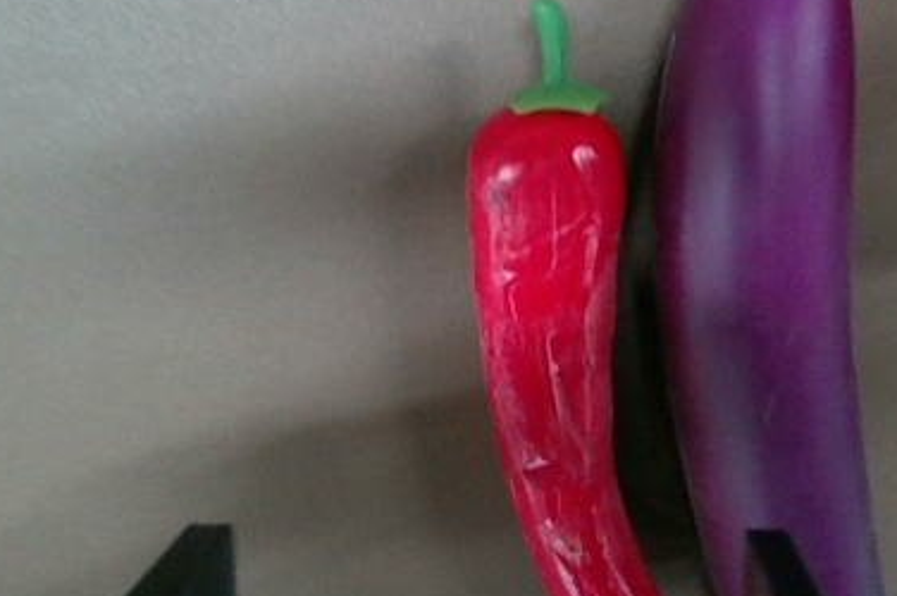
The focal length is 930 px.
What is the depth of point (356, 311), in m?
0.199
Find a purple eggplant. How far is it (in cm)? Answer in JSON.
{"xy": [757, 98], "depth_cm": 17.0}
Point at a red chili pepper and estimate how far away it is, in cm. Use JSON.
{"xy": [545, 158], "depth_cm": 17.4}
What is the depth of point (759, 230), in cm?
17.3
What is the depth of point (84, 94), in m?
0.182
